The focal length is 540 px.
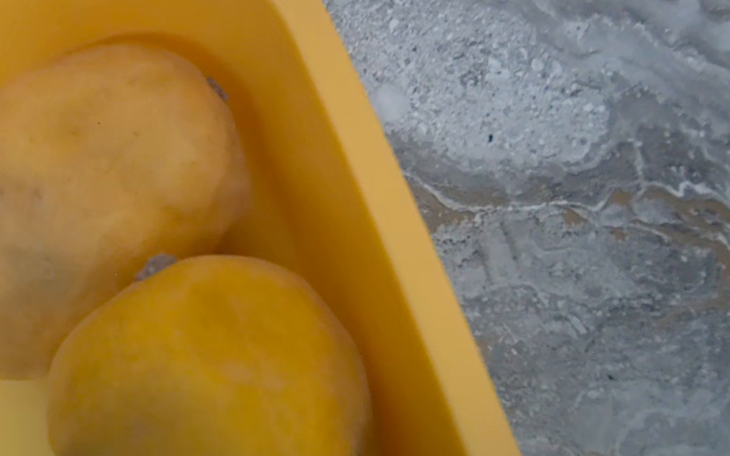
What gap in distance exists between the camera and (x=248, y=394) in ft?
0.287

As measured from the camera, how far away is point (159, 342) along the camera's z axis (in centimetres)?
8.7

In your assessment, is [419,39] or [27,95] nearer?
[27,95]

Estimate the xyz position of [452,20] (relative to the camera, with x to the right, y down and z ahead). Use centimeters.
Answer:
(2.5, -6.3, 20.0)

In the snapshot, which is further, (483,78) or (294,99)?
(483,78)

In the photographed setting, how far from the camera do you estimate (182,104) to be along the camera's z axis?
0.381ft

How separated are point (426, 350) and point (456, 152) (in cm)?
9.8

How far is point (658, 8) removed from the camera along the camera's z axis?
0.700 feet

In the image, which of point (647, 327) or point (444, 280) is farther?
point (647, 327)

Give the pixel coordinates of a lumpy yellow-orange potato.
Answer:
(205,429)

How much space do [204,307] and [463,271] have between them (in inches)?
3.80

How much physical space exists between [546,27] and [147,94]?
140 mm

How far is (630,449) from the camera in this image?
0.165m

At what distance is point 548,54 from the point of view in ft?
0.660

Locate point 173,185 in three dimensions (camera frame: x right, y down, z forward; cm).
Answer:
(-4.1, -0.9, 11.2)

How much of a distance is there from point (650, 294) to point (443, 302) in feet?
0.341

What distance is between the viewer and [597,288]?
0.178m

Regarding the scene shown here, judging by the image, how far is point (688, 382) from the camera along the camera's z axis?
174 millimetres
